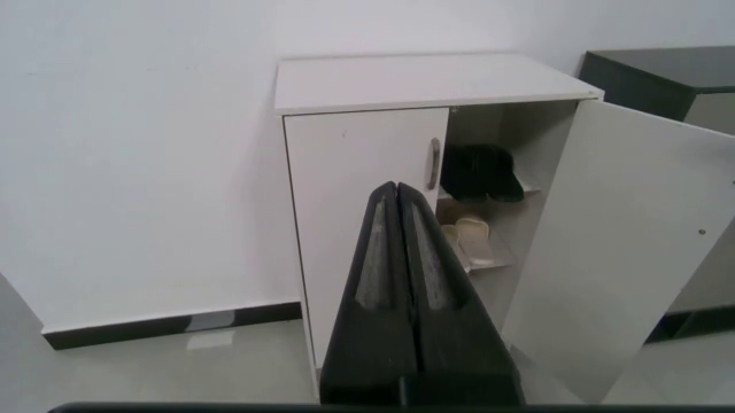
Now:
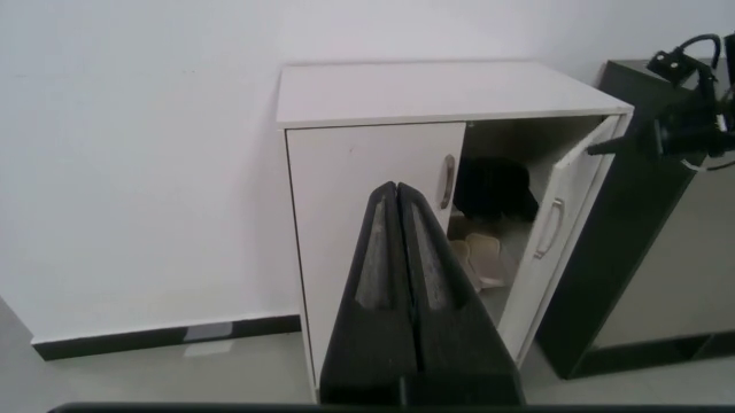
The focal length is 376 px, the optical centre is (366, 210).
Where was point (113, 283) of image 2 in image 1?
[119, 274]
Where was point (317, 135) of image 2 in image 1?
[312, 121]
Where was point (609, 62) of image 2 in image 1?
[587, 53]
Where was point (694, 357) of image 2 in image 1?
[677, 334]
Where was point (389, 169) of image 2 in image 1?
[380, 154]
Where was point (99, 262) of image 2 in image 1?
[106, 252]
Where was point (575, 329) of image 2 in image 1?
hidden
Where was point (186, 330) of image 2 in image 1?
[190, 319]
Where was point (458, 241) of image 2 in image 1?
[449, 226]
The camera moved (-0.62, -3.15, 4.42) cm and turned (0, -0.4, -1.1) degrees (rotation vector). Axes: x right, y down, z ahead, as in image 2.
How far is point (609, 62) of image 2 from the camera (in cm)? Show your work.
In image 1: (587, 53)
Lens distortion: small
Without the rotation = (587, 53) rotated by (0, 0.4, 1.1) degrees = (594, 57)
Shift in x = 594 - 609 = -15 px
Pixels from centre = 594 - 366 = 228 px
Depth = (focal length × move right - pixels from centre × move ahead) / shift = (376 × (-0.62) - 228 × 4.42) / (-15) = (-233.12 - 1007.76) / (-15) = -1240.88 / (-15) = 82.7 cm
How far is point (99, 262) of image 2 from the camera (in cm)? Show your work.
In image 1: (106, 252)
Lens distortion: small
Without the rotation = (106, 252) rotated by (0, 0.4, 1.1) degrees = (109, 247)
Shift in y = 247 - 262 = -15 px
Pixels from centre = 247 - 210 = 37 px
Depth = (focal length × move down - pixels from centre × move ahead) / shift = (376 × (-3.15) - 37 × 4.42) / (-15) = (-1184.4 - 163.54) / (-15) = -1347.94 / (-15) = 89.9 cm
